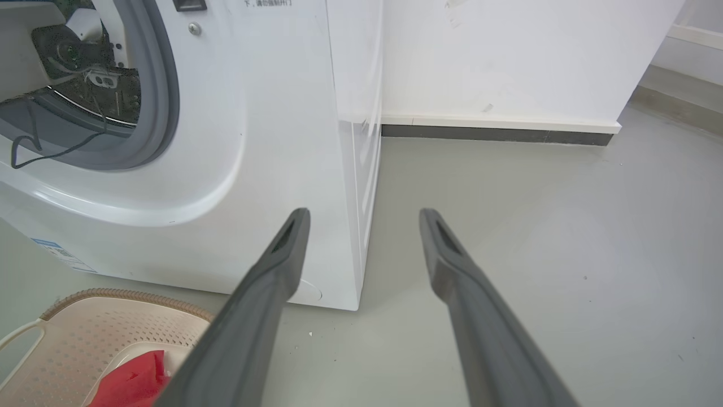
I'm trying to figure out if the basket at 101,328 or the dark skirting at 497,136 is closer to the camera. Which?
basket
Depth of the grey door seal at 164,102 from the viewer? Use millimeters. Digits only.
245
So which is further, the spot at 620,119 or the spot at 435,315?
spot at 620,119
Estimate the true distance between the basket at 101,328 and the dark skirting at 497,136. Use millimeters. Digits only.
1012
